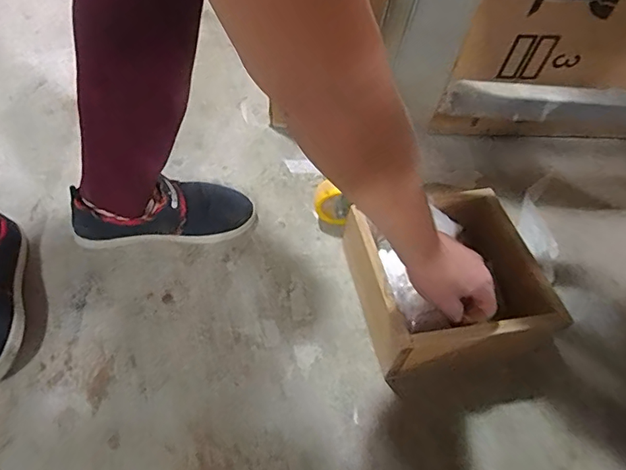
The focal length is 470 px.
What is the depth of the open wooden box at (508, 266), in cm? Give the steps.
Opposite edges: (371, 343), (551, 283)
Actual size ≈ 22.8 cm
Apparent size = √((551 - 371)² + (343 - 283)²) = 190 px
Distance = focal length × actual size / apparent size = 470 × 22.8 / 190 = 56.4 cm
